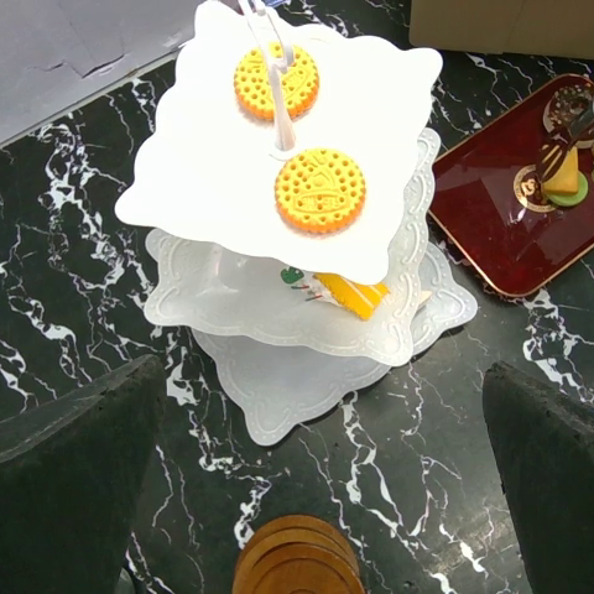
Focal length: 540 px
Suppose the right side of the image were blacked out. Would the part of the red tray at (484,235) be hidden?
yes
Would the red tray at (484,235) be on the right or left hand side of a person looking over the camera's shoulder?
right
